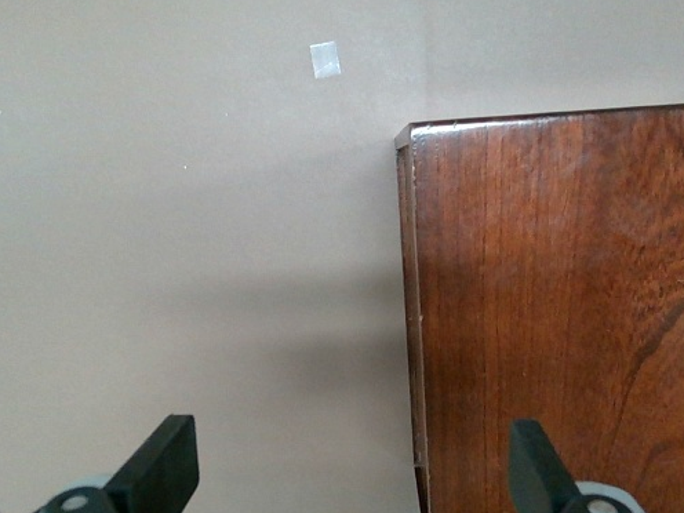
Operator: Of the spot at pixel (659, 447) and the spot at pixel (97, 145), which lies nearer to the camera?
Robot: The spot at pixel (659, 447)
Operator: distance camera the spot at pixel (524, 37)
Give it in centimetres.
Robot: About 47.9 cm
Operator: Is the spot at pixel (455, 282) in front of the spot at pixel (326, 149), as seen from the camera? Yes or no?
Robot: Yes
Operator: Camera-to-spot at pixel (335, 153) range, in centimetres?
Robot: About 50.4 cm
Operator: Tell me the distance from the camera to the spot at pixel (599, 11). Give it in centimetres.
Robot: About 47.2 cm
